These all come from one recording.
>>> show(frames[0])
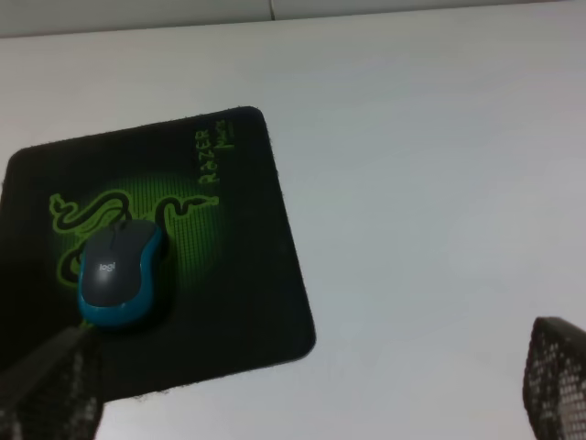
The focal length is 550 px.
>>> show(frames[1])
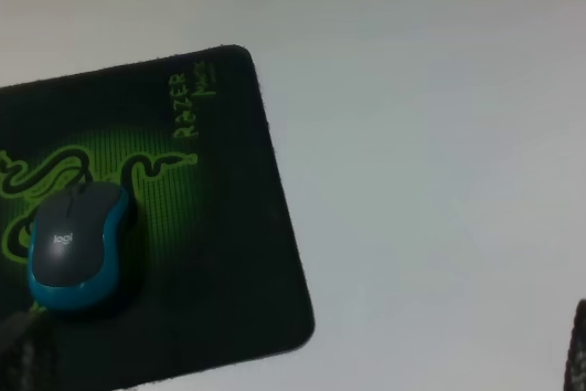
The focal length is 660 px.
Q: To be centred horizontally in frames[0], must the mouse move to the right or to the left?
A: Right
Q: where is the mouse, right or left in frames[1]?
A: Left
